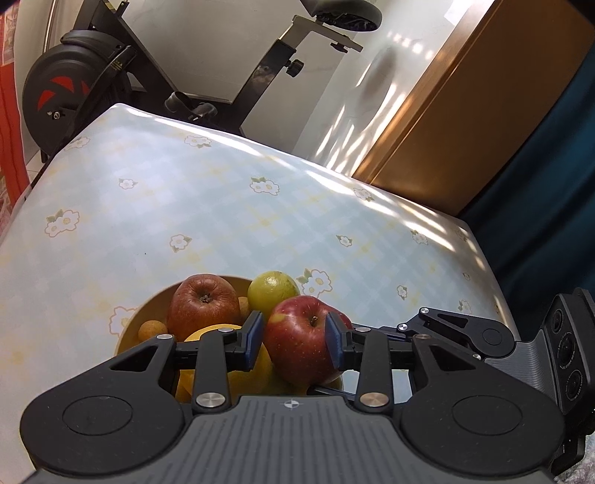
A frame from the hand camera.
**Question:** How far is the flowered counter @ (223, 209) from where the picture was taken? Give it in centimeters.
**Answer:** about 33.8 cm

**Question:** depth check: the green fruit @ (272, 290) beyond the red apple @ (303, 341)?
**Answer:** yep

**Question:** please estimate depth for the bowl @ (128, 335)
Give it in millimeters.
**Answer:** about 182 mm

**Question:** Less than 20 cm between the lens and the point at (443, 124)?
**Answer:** nope

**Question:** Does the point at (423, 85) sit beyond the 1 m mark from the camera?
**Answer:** nope

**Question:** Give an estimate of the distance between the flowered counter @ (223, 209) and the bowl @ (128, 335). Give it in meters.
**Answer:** about 0.200 m

